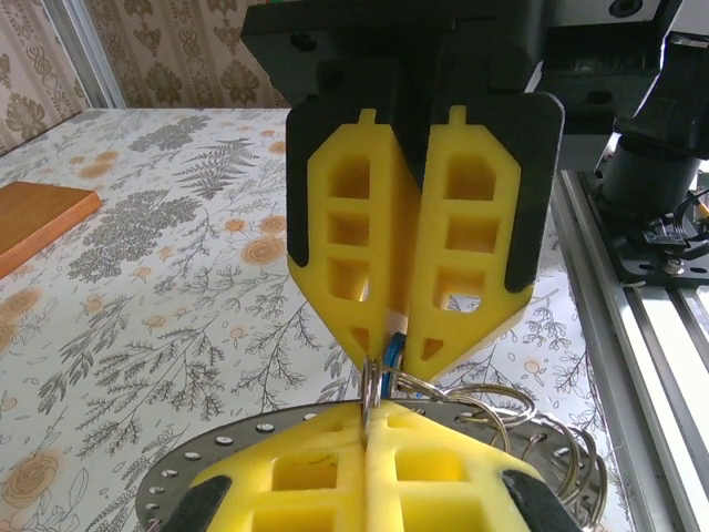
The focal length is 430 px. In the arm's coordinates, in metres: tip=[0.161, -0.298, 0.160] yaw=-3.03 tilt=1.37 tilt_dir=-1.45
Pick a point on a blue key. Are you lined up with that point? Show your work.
Blue key: at (386, 382)
Going straight down, the gripper lands: below the image
Gap right in the image ≈ 0.005 m
Gap up in the image ≈ 0.008 m
Image right, in the arm's axes = (cos(yaw), sin(yaw)) = (cos(-3.03), sin(-3.03)) = (-0.994, -0.111)
Image up, in the arm's axes = (-sin(yaw), cos(yaw)) = (0.111, -0.994)
Move = gap right × image right + gap up × image up = 0.005 × (-0.994, -0.111) + 0.008 × (0.111, -0.994) = (-0.004, -0.009) m
Goal = tip + move = (0.161, -0.298) + (-0.004, -0.009) = (0.157, -0.307) m
Length of the move = √((-0.004)² + (-0.009)²) = 0.010 m
Lined up (within 0.02 m)? 0.010 < 0.02, so yes
